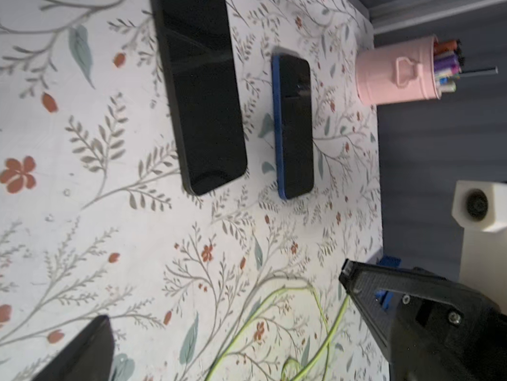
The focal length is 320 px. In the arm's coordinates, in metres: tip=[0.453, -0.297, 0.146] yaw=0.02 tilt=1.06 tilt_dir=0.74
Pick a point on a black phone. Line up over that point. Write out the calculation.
Black phone: pixel (189, 7)
Going straight down, the gripper lands at: (55, 271)
Offset right in the image ≈ 0.075 m
Offset up in the image ≈ 0.167 m
Image right, in the arm's axes = (cos(yaw), sin(yaw)) = (cos(0.02), sin(0.02)) = (1.000, 0.020)
Image up, in the arm's axes = (-sin(yaw), cos(yaw)) = (-0.020, 1.000)
Move = offset right × image right + offset up × image up = 0.075 × (1.000, 0.020) + 0.167 × (-0.020, 1.000) = (0.072, 0.169) m
Goal = tip + move = (0.453, -0.297) + (0.072, 0.169) = (0.525, -0.128) m
Distance to move = √(0.072² + 0.169²) = 0.184 m
Already lined up (within 0.02 m)? 0.184 ≥ 0.02, so no
